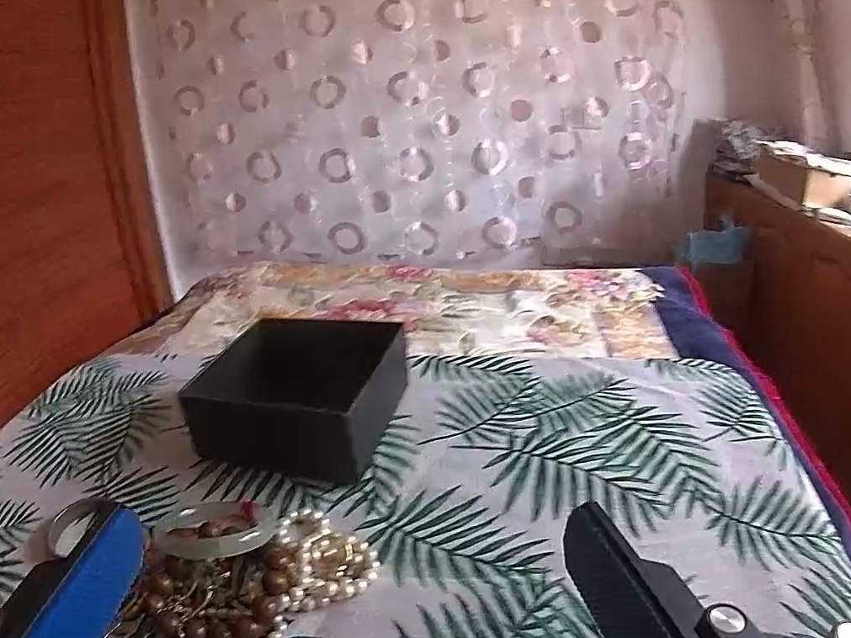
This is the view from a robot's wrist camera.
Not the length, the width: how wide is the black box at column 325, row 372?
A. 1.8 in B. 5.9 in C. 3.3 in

B. 5.9 in

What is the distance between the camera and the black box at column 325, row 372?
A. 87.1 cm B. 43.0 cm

B. 43.0 cm

